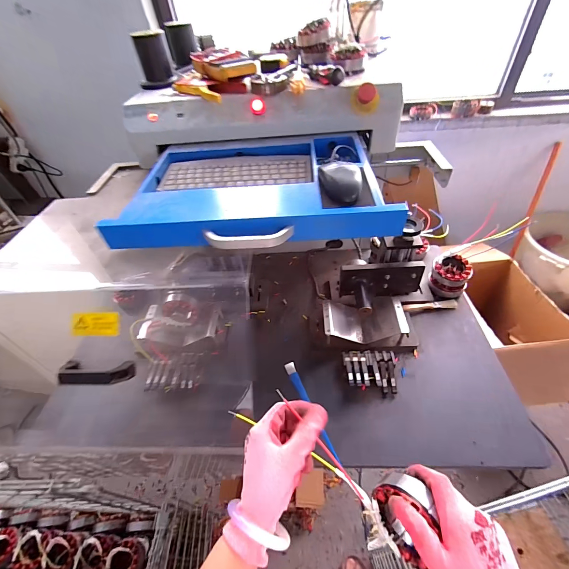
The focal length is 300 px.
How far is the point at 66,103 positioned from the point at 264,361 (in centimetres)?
192.7

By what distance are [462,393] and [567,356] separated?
709 millimetres

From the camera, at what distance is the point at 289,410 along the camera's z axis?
351 mm

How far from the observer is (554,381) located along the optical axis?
1011 mm

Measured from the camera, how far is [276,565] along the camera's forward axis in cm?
102.6

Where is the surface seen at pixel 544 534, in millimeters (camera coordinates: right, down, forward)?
(788, 759, 900)

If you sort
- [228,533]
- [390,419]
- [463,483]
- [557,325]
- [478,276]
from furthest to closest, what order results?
[478,276], [463,483], [557,325], [390,419], [228,533]

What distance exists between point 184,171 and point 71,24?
1718 millimetres

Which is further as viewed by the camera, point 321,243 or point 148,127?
point 321,243

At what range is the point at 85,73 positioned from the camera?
1669 mm

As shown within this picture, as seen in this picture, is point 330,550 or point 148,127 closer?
point 148,127

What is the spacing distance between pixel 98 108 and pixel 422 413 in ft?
7.53

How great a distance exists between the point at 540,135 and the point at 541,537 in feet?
4.75

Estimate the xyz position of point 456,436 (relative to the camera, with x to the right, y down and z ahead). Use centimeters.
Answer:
(32.3, 28.6, 55.6)

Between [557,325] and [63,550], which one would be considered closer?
[63,550]

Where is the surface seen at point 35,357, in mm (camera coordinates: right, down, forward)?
(-1246, 365, 1481)

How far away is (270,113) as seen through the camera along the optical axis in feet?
2.06

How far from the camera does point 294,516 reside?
1.11 m

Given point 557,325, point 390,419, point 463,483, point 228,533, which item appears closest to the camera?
point 228,533

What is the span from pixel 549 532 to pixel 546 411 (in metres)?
0.56

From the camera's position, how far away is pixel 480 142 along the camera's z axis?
1.29m

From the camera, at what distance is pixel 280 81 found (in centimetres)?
61.0

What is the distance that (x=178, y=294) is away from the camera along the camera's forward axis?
0.70 m
